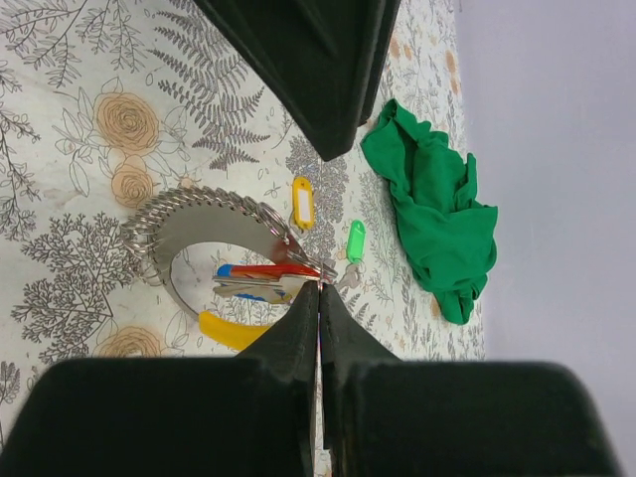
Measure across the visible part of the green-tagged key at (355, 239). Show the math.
Actual size: about 4.6 cm
Opposite edges: (353, 263), (358, 221)
Size in pixels = sqrt((358 - 353)^2 + (263 - 221)^2) = 42 px
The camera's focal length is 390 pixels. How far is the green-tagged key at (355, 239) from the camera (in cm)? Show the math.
Distance from the camera = focal length * actual size / size in pixels = 390 * 4.6 / 42 = 42.7 cm
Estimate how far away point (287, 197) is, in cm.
34.1
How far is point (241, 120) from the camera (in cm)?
31.0
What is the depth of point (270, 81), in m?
0.125
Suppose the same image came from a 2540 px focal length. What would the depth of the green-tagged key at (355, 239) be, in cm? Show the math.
Distance from the camera = focal length * actual size / size in pixels = 2540 * 4.6 / 42 = 278.2 cm
